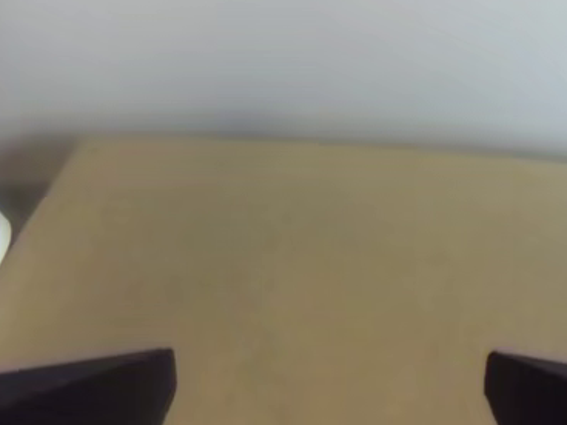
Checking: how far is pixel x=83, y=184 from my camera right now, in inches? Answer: About 19.0 inches
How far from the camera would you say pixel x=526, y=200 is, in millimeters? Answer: About 444 millimeters
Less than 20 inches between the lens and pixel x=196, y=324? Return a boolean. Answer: True
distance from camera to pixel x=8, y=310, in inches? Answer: About 14.4 inches
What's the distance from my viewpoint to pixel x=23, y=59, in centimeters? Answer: About 63.4 centimeters
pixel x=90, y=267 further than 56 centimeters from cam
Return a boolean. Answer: False
